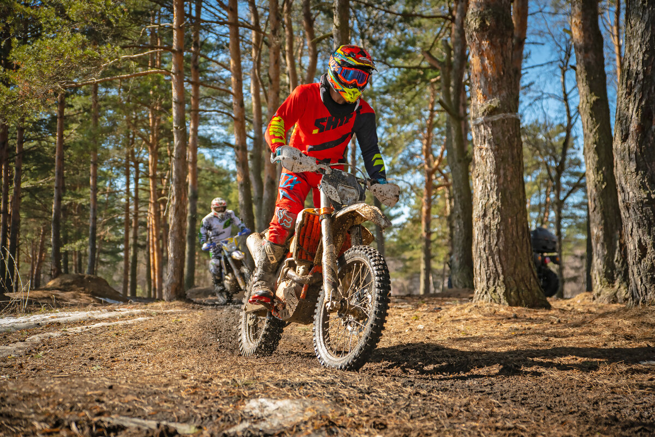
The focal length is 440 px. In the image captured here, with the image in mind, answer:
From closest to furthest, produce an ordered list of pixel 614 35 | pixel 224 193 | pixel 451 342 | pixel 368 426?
1. pixel 368 426
2. pixel 451 342
3. pixel 614 35
4. pixel 224 193

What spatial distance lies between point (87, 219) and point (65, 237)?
12.1ft

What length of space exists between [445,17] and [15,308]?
11560 millimetres

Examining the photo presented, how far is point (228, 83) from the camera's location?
1978 cm

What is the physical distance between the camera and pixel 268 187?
13.4 meters

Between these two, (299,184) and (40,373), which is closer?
(40,373)

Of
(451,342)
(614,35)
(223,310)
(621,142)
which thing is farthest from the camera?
(614,35)

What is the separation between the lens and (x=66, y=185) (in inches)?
935

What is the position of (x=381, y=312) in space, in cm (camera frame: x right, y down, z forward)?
(36, 62, 290)

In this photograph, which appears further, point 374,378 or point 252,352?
point 252,352

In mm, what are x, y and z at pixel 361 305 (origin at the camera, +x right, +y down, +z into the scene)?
(246, 625, 3207)

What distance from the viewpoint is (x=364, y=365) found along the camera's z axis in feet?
10.9

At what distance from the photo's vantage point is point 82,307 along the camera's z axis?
27.9 feet

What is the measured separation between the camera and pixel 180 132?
10.6 meters

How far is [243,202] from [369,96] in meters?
8.13

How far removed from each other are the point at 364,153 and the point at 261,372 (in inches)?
82.6

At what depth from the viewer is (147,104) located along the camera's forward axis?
16.9 m

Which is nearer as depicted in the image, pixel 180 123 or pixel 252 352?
pixel 252 352

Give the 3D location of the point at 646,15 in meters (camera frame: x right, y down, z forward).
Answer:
(3.57, -2.27, 4.96)

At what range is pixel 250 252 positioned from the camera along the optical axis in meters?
4.29

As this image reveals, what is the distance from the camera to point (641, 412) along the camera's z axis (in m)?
2.19

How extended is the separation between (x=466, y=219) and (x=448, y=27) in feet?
25.0

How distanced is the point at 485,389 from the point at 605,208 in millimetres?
5745
